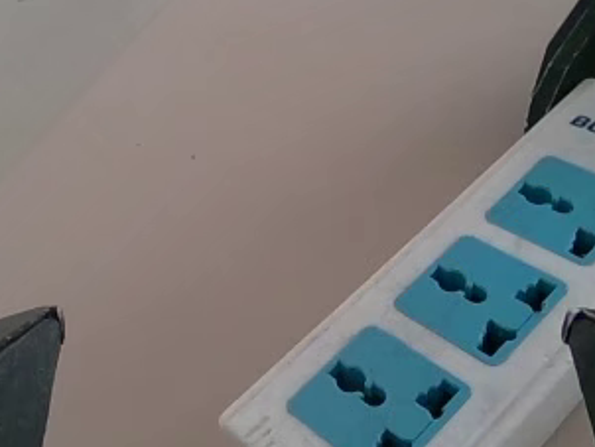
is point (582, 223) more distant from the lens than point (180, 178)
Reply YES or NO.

NO

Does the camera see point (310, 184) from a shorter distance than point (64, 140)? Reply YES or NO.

YES

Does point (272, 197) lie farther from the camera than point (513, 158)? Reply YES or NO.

YES

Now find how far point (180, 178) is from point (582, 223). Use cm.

16.4

